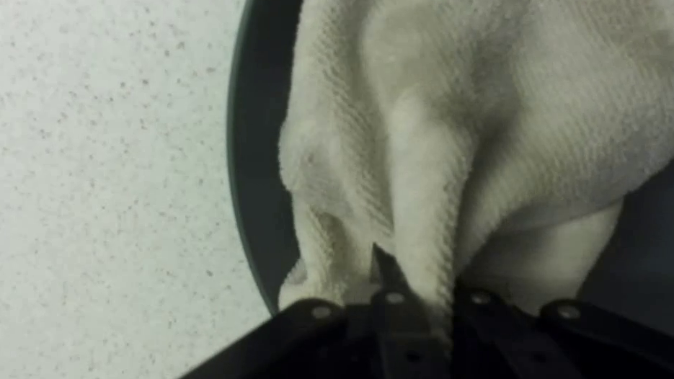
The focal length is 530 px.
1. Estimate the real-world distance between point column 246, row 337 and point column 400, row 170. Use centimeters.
6.4 cm.
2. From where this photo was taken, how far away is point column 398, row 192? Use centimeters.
14.6 cm.
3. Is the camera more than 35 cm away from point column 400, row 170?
No.
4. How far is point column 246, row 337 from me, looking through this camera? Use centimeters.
10.9 cm.
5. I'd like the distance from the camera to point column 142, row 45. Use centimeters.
19.2 cm.
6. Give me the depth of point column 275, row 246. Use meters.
0.204 m.
